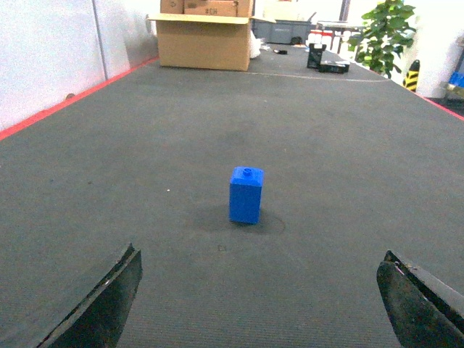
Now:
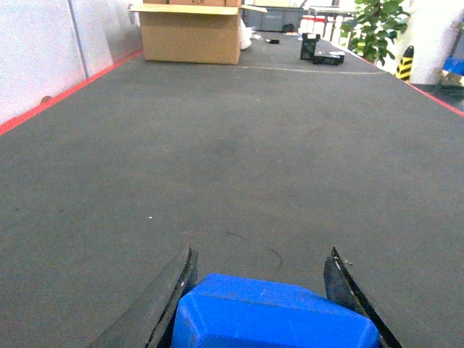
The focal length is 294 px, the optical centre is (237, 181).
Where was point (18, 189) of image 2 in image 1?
[50, 166]
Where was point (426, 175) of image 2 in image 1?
[421, 165]
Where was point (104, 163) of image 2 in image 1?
[125, 148]
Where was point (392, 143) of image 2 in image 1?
[391, 139]
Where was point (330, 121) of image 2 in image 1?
[333, 119]
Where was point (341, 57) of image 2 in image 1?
[346, 66]
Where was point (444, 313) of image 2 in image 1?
[428, 268]
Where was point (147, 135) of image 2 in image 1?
[163, 126]
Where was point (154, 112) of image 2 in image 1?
[169, 109]
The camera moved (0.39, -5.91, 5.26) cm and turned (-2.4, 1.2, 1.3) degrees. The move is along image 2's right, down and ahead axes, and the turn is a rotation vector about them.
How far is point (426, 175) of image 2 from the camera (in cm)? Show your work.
Same point in image 1: (421, 165)
Lens distortion: small
With the camera's turn undone = (421, 165) rotated by (2.4, -1.2, -1.3) degrees = (413, 149)
Shift in y = 149 - 175 = -26 px
Pixels from centre = 149 - 181 = -32 px
Depth = (focal length · move down - pixels from centre · move ahead) / shift = (294 · (-5.91) - (-32) · 5.26) / (-26) = (-1737.54 - (-168.32)) / (-26) = -1569.22 / (-26) = 60.4 cm
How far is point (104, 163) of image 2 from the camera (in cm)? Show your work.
Same point in image 1: (125, 148)
Lens distortion: small
With the camera's turn undone = (125, 148) rotated by (2.4, -1.2, -1.3) degrees = (116, 138)
Shift in y = 138 - 163 = -25 px
Pixels from centre = 138 - 181 = -43 px
Depth = (focal length · move down - pixels from centre · move ahead) / shift = (294 · (-5.91) - (-43) · 5.26) / (-25) = (-1737.54 - (-226.18)) / (-25) = -1511.36 / (-25) = 60.5 cm
